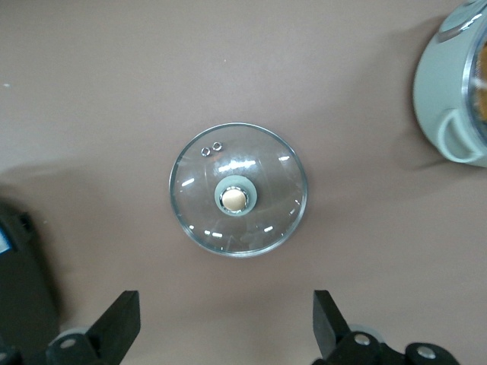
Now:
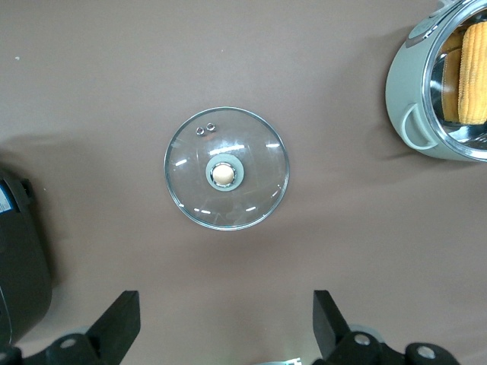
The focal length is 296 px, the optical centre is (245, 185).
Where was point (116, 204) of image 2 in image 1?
[121, 233]
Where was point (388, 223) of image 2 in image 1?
[422, 240]
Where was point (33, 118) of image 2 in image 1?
[27, 147]
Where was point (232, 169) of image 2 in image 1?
[243, 194]
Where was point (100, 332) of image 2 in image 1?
on the gripper
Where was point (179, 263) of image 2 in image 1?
[192, 293]
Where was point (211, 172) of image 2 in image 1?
[221, 198]
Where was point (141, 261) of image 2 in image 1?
[152, 293]
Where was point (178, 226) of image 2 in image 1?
[188, 255]
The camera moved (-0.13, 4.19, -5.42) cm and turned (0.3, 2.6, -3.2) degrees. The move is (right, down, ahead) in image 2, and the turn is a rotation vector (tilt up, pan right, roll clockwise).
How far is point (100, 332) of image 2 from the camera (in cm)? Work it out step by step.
Same point in image 1: it moves with the camera, so can't triangulate
Estimated depth ≈ 11.4 cm
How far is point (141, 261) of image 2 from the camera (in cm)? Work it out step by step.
Same point in image 1: (152, 293)
Lens distortion: small
Corrected for the turn = (152, 293) rotated by (-0.3, -2.6, 3.2) degrees = (131, 291)
Shift in y = 291 - 261 = 30 px
Pixels from centre = 291 - 185 = 106 px
Depth = (focal length * move down - pixels from centre * move ahead) / shift = (296 * 4.19 - 106 * (-5.42)) / 30 = (1240.24 - (-574.52)) / 30 = 1814.76 / 30 = 60.5 cm
